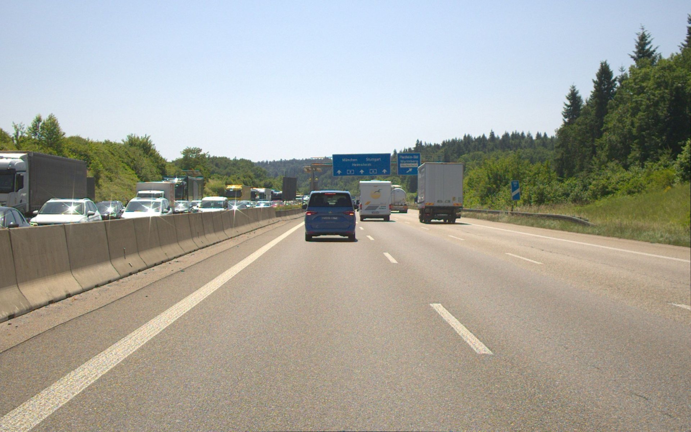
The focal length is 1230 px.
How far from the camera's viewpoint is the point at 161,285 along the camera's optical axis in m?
21.6

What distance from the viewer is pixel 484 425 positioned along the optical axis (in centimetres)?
829

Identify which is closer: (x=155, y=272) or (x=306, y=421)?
(x=306, y=421)

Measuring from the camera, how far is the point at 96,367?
11.1 metres

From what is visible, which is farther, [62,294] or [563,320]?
[62,294]

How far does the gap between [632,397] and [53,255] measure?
11243mm

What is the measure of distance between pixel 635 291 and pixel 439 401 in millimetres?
12034

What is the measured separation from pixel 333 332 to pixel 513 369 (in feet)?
11.2

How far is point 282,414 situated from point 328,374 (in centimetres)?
198

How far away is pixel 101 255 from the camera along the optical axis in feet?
72.6

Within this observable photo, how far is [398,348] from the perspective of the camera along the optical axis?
1260 cm

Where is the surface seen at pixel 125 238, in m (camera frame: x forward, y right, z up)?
(24.60, -4.35, -0.54)

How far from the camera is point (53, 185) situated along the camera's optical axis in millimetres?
63270

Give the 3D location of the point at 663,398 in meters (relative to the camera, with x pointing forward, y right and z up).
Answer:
(9.45, 2.45, -1.42)

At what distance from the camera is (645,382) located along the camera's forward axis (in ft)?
34.1

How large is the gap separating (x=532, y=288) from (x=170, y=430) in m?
13.7

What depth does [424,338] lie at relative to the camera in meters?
13.5

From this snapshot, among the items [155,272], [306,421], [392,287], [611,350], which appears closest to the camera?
[306,421]

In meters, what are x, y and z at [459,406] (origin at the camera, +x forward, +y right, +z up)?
(9.20, 0.87, -1.44)

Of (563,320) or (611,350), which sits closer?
(611,350)

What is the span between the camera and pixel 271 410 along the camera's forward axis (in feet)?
29.2

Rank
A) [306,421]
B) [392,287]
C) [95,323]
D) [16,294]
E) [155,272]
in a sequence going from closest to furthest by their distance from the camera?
[306,421], [95,323], [16,294], [392,287], [155,272]

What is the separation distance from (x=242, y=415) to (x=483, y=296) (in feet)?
36.6
